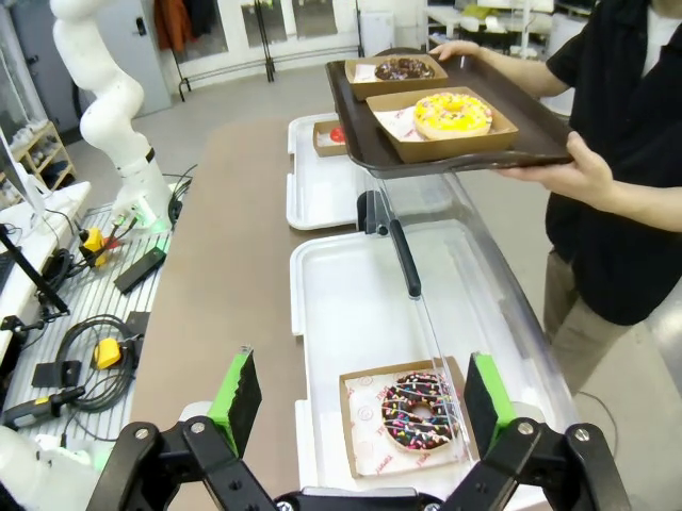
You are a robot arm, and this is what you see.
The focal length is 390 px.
The camera sees the point at (71, 277) at a depth of 89.8 cm.
The camera sees the point at (408, 454) at a depth of 39.8 cm.
Relative to the camera, the point at (347, 218) sits at a depth of 66.3 cm.
Measured from the camera, the point at (87, 408) sits behind the point at (385, 332) by 9.7 cm.
